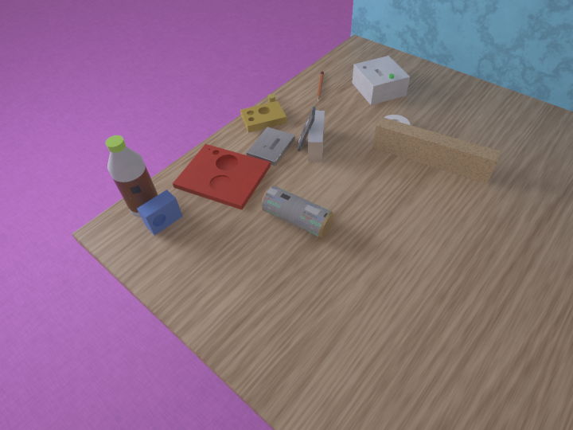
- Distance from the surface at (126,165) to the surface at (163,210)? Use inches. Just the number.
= 4.1
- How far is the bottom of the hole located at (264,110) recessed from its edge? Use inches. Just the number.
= 0.4
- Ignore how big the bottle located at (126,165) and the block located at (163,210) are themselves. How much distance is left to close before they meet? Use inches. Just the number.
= 0.7
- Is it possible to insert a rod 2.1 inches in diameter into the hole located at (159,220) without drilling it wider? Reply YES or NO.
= NO
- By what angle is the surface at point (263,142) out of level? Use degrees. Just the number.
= 0
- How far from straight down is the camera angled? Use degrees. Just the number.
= 39
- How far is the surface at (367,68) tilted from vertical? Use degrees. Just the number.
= 88
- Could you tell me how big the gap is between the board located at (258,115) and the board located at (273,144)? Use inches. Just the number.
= 0.5
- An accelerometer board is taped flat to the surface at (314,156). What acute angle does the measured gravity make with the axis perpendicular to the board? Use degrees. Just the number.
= 90
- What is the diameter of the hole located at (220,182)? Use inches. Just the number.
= 1.8
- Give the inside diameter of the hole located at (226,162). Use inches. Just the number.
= 1.9
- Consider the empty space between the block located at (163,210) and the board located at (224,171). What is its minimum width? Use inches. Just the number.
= 1.8
